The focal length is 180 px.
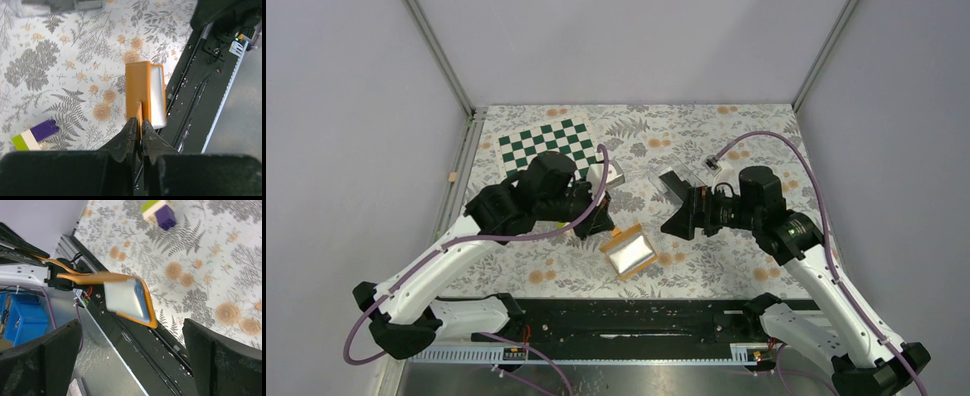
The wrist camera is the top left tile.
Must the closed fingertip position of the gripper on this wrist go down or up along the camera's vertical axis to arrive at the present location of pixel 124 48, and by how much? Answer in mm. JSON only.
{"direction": "up", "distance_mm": 141}

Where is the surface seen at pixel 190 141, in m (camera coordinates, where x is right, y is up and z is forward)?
(0.152, -0.109, 0.433)

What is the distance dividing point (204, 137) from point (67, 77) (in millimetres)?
366

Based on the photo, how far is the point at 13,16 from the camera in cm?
40.8

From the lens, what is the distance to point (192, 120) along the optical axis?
17.24 inches

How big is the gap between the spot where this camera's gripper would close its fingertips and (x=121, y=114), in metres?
0.28

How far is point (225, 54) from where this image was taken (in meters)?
0.46

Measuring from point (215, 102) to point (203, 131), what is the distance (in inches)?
3.22

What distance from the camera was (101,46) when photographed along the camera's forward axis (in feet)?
1.40

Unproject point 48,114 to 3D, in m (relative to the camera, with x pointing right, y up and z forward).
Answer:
(-0.184, -0.036, 0.401)

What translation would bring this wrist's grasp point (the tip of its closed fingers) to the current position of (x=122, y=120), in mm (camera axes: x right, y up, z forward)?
(-26, -35, 272)

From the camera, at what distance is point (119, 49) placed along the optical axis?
0.43 m

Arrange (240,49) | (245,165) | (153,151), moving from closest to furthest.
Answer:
(245,165) → (153,151) → (240,49)

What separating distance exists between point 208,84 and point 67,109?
13.98 inches

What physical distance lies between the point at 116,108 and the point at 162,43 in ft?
0.66

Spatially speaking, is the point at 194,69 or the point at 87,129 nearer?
the point at 87,129

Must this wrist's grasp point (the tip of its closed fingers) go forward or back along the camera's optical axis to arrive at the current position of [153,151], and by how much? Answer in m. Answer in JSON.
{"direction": "back", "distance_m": 0.071}

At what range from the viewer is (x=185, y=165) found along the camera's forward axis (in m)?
0.03

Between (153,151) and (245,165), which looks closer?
(245,165)

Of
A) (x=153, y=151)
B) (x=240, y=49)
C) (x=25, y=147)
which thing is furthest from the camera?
(x=240, y=49)

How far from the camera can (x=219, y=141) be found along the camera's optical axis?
0.45 metres

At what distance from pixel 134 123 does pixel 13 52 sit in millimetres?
397

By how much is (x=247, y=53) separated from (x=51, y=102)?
0.53 meters

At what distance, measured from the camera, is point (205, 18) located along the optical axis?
5.85 inches

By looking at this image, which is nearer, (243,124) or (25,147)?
(25,147)

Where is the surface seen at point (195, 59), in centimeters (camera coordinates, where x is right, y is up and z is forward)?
(17.0, 10.2, 45.4)

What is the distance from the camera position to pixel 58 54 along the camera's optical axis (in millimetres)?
413
